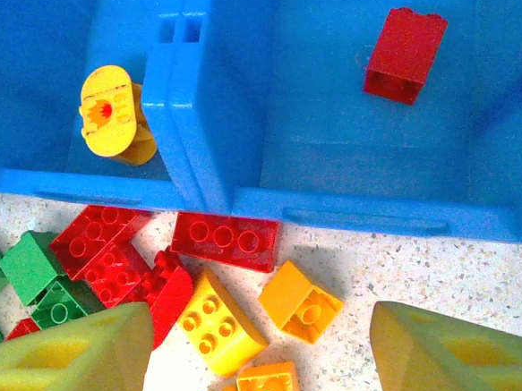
Looking at the gripper, you'd find the yellow lego located at (299, 307) off to the right in this shot.
In camera directions, the smooth yellow block located at (215, 325) must be moved to the yellow lego located at (299, 307) by 4.8 cm to the right, 1.5 cm up and 1.2 cm back.
